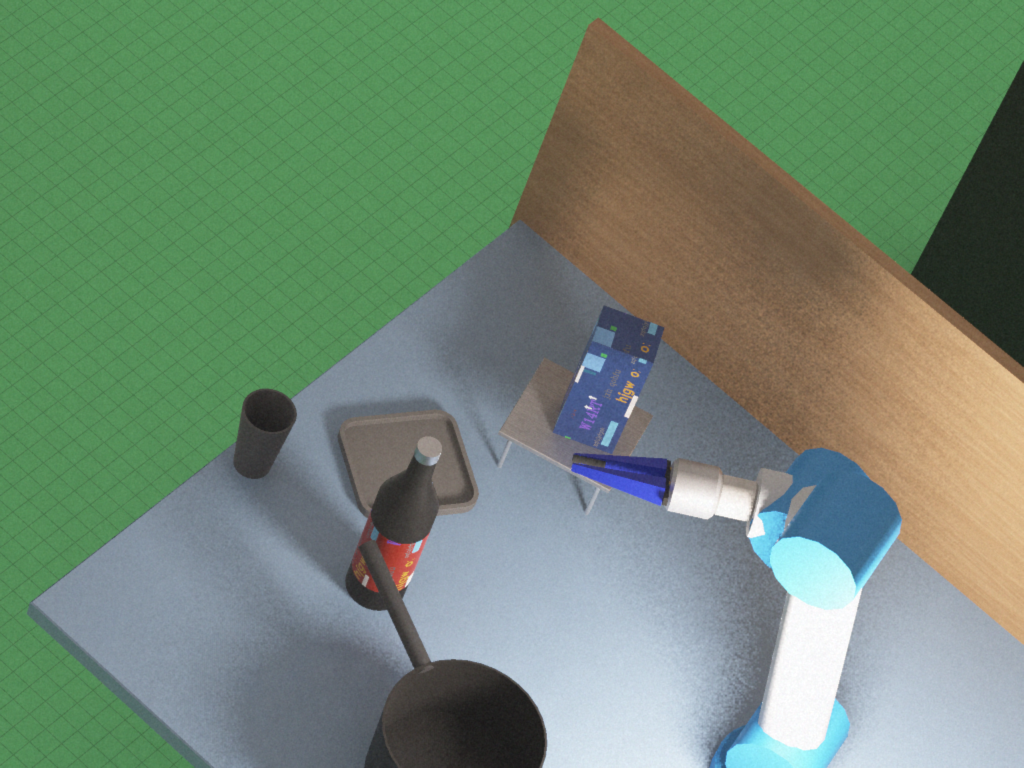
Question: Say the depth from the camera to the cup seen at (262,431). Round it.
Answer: 5.0 metres

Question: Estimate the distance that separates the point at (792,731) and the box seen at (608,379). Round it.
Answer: 0.5 metres

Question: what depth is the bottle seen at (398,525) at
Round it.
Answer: 4.9 metres

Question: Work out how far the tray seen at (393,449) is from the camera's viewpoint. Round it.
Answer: 5.2 metres

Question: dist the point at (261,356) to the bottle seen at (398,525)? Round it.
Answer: 1.3 metres

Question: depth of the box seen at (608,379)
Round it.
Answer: 5.0 metres

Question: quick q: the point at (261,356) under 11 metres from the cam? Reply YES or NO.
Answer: YES

